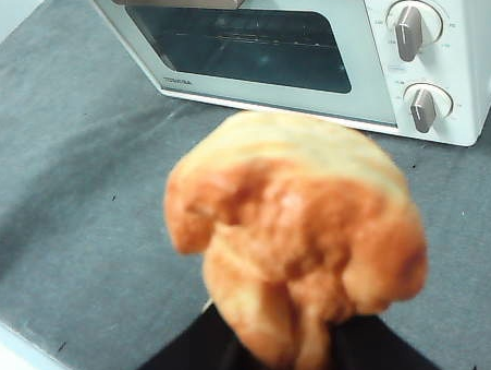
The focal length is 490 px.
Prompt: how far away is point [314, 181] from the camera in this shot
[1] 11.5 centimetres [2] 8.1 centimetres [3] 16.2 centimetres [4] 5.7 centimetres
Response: 2

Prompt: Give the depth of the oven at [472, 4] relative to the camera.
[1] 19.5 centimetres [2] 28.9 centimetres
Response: 2

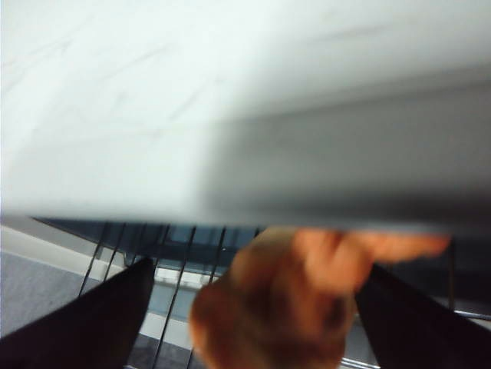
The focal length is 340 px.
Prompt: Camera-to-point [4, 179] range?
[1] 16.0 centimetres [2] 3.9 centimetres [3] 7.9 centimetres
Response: 3

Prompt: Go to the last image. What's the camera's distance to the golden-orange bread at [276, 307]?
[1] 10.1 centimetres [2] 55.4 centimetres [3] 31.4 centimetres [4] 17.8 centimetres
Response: 1

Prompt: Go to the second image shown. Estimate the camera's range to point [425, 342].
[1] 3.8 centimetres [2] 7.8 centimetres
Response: 2

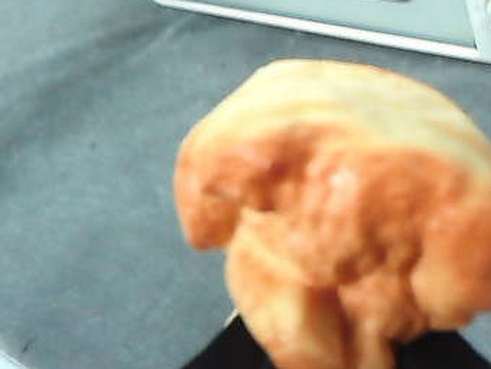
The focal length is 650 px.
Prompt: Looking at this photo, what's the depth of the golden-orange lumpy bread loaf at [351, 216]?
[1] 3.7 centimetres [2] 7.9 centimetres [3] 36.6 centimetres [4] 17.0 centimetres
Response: 2

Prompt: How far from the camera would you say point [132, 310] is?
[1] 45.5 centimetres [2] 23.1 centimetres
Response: 1

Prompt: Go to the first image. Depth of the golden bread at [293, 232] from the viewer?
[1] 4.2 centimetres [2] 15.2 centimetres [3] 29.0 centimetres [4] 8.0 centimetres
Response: 4

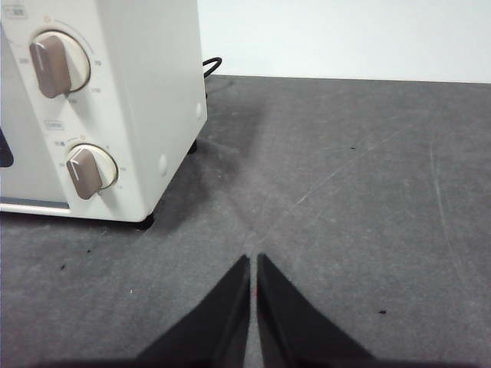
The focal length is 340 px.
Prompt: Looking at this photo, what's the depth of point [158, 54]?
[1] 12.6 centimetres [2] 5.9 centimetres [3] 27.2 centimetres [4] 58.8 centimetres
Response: 3

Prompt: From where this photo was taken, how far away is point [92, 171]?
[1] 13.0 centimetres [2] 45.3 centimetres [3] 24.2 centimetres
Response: 3

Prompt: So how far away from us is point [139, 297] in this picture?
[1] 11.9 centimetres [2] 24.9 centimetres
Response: 2

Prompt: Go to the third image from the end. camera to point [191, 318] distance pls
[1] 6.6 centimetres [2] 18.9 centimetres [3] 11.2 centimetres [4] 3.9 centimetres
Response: 3

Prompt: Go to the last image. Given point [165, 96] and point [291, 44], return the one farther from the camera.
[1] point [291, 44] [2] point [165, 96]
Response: 1

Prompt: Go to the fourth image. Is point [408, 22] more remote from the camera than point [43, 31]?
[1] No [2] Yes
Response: 2

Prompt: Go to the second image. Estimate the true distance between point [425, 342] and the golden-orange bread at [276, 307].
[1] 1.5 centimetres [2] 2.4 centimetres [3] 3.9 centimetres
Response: 3

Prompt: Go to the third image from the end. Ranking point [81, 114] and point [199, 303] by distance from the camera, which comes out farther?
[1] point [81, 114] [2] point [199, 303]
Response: 2

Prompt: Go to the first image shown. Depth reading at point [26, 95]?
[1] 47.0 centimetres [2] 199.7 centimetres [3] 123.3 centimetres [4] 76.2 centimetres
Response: 4

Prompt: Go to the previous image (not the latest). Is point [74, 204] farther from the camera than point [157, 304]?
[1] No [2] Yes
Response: 2

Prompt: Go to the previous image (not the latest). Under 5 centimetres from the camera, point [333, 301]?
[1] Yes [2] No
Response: 2

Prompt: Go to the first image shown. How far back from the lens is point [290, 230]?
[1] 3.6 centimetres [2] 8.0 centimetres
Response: 2

